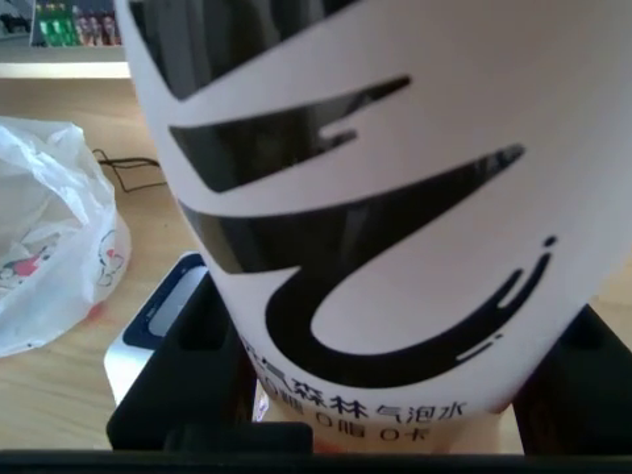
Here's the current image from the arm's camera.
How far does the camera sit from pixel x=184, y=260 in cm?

34.1 cm

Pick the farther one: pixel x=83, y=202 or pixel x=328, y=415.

pixel x=83, y=202

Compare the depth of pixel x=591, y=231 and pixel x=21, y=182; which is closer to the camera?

pixel x=591, y=231

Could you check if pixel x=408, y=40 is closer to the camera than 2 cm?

no

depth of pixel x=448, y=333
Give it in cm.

5.9 cm

